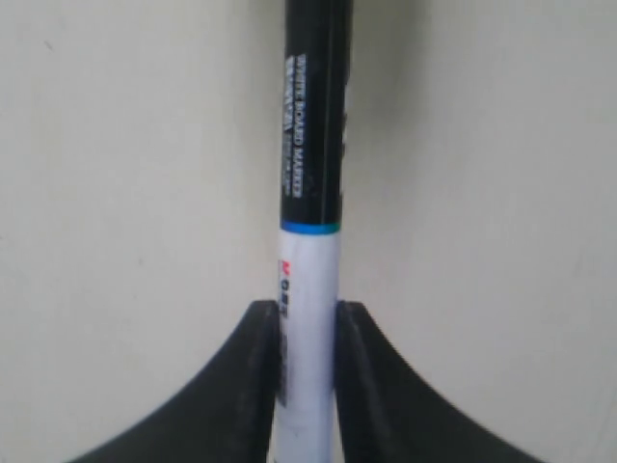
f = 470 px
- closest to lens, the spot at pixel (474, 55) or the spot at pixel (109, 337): spot at pixel (474, 55)
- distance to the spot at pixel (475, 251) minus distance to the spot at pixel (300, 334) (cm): 5.8
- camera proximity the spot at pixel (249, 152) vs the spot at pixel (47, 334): spot at pixel (249, 152)
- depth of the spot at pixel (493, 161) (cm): 15.8
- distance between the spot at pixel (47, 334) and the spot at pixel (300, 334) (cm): 15.9
